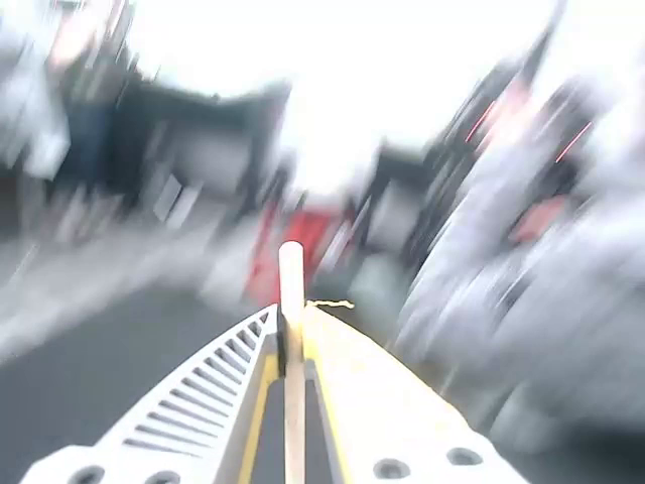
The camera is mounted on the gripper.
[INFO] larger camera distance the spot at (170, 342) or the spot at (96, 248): the spot at (96, 248)
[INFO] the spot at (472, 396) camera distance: 2 ft
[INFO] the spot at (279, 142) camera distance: 7 ft
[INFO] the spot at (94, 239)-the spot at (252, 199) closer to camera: the spot at (94, 239)
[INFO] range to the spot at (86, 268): 6 ft
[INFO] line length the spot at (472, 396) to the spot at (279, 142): 6 ft
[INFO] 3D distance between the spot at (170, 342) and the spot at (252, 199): 6 ft
